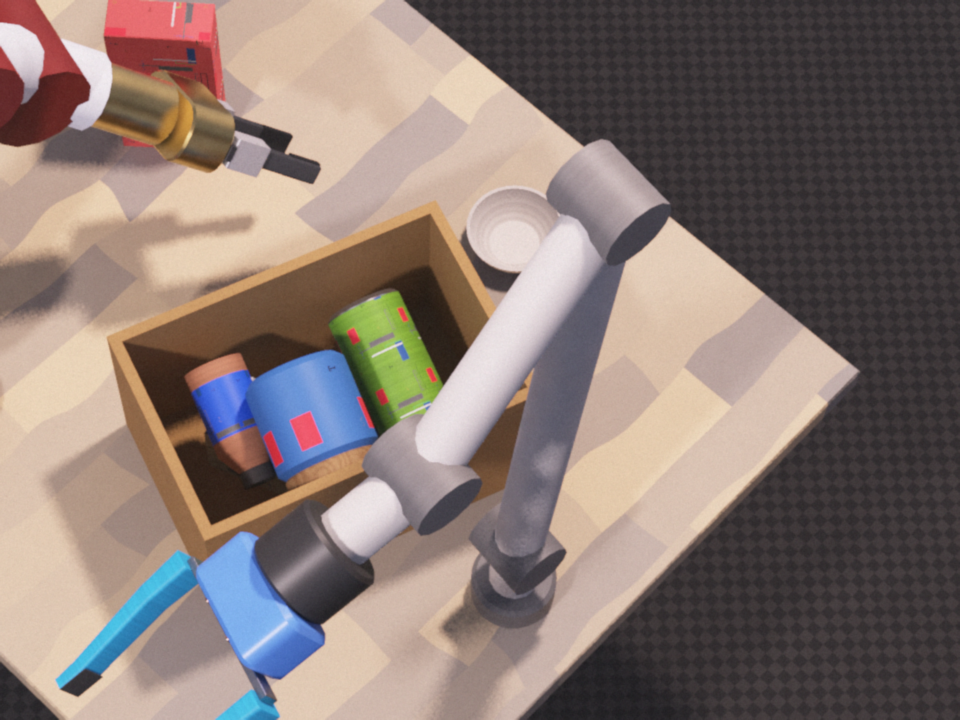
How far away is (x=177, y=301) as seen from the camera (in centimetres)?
224.4

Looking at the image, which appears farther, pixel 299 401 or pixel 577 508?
pixel 577 508

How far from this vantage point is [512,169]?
2.316 meters

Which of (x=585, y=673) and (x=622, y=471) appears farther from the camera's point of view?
(x=585, y=673)

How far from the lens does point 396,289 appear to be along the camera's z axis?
219.0 centimetres

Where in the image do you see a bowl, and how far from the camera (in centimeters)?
[509,226], 228.4 centimeters

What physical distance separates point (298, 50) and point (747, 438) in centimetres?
57.2

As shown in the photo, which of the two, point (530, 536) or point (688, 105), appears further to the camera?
point (688, 105)

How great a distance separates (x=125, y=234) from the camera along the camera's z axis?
227.3cm

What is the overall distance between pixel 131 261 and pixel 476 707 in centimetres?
52.4

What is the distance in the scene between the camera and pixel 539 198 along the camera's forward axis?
2.272m

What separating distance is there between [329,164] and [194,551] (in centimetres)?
42.7

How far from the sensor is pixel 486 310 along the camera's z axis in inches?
81.02

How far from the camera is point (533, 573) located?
79.41 inches

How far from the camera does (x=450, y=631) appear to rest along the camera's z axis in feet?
6.929

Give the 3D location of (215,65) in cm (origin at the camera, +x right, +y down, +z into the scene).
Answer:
(-23.4, -26.1, 220.3)

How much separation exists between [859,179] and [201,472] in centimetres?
126.5

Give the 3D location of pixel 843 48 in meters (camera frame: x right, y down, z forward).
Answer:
(0.473, -0.406, 3.239)

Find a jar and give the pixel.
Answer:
[311, 417]
